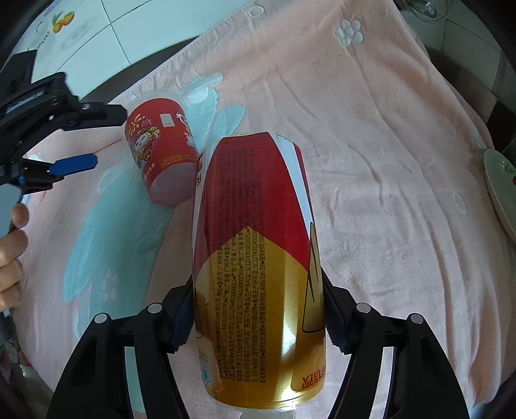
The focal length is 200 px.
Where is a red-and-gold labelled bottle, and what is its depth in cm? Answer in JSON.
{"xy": [258, 277], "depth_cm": 7.3}
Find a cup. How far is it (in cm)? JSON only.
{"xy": [161, 155], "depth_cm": 14.3}
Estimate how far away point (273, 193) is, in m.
0.086
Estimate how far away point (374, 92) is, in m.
0.192
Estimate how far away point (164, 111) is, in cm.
16.3
